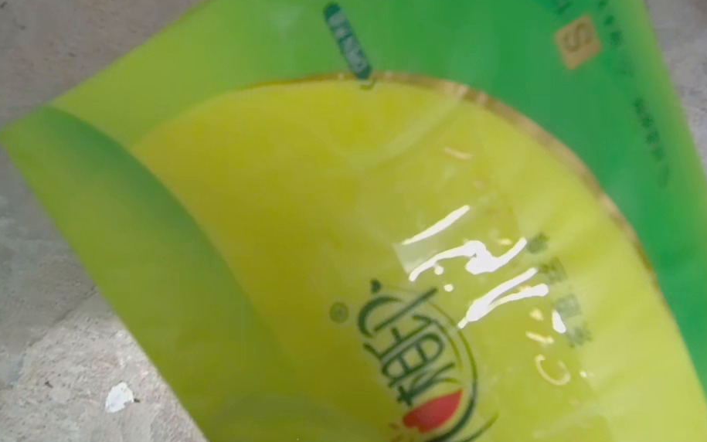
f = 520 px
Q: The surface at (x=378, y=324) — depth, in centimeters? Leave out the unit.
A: 8.7
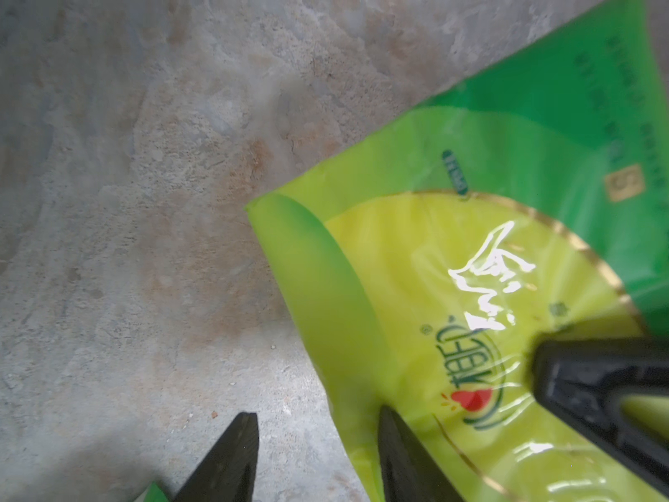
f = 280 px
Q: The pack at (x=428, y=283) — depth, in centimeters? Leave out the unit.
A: 8.6
